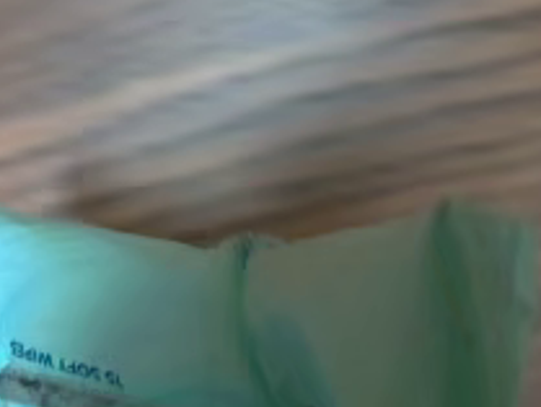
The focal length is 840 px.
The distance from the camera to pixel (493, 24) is 18.5 cm.
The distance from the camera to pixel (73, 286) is 13.7 cm.
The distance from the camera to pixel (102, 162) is 19.4 cm.
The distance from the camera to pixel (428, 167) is 18.9 cm.
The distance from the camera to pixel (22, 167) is 19.5 cm.
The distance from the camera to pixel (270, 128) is 19.1 cm.
